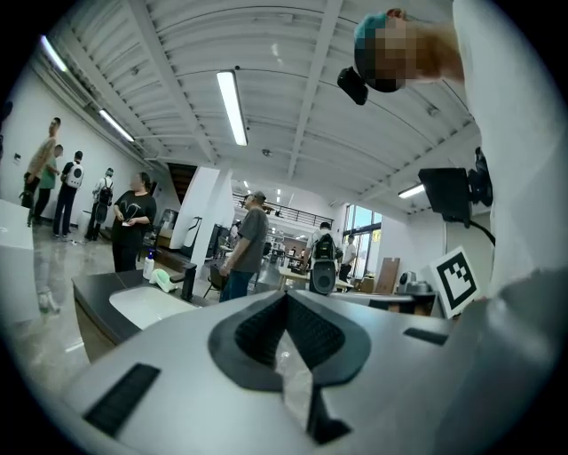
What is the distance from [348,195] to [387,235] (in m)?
2.437

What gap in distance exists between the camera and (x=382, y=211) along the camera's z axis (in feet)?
10.192

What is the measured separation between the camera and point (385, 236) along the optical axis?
4015 mm

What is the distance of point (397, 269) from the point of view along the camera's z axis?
124.55 inches

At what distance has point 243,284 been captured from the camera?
118.7 centimetres

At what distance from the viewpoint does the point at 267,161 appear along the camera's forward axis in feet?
8.965

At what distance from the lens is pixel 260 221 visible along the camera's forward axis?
123.6 centimetres

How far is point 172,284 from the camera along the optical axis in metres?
0.544

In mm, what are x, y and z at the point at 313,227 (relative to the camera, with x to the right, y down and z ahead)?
(996, -17, 4448)

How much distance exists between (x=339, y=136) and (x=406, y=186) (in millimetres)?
1727

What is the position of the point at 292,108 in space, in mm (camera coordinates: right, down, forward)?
(107, -1551, 1409)

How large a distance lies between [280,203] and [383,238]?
385.1 centimetres

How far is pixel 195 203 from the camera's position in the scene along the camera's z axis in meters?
3.097

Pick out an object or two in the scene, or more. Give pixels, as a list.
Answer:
- sink [146, 306]

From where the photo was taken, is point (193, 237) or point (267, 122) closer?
point (267, 122)

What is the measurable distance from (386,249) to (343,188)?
2.729m

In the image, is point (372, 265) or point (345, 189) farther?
point (372, 265)

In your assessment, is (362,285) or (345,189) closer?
(345,189)
